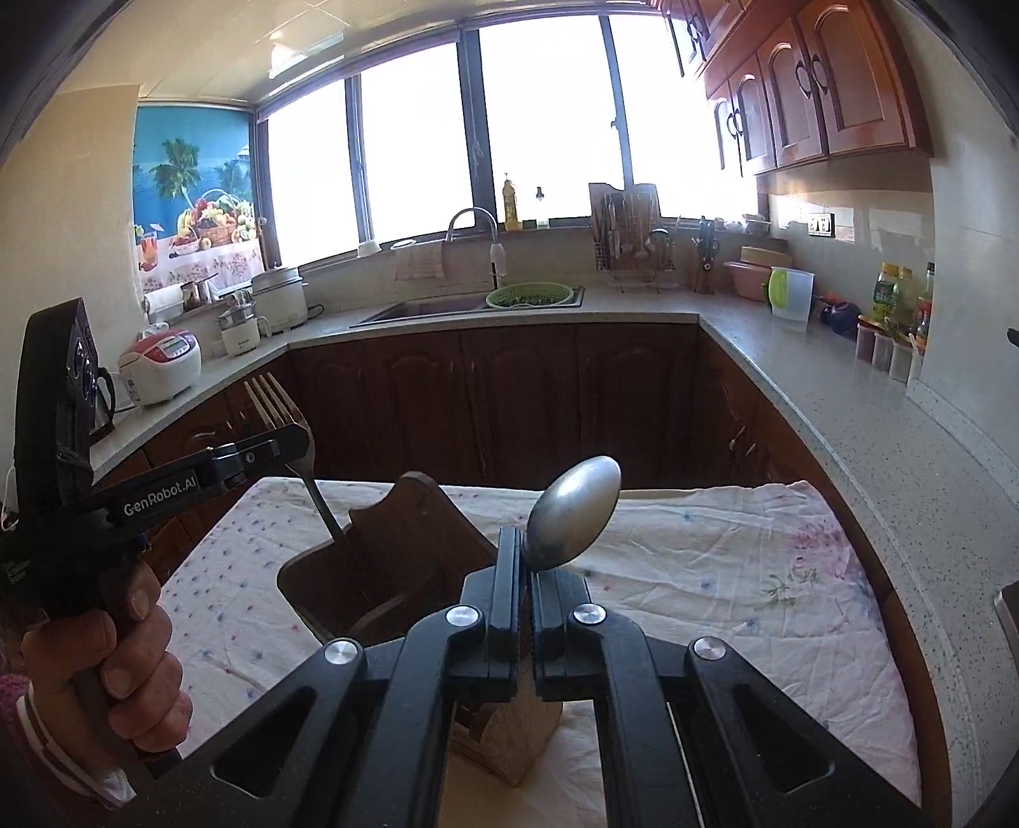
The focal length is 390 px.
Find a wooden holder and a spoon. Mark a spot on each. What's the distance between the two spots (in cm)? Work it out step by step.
Wooden holder: at (389, 565), depth ≈ 20.7 cm
Spoon: at (573, 515), depth ≈ 10.6 cm
Difference across the image ≈ 10.3 cm
Depth difference = 20.7 − 10.6 = 10.1 cm
Straight-line distance = √(difference across the image² + depth difference²) = √(10.3² + 10.1²) = 14.4 cm
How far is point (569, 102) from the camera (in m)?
1.287
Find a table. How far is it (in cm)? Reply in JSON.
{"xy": [733, 560], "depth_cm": 31.8}
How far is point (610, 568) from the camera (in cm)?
33.7
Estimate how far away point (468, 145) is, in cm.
145.5
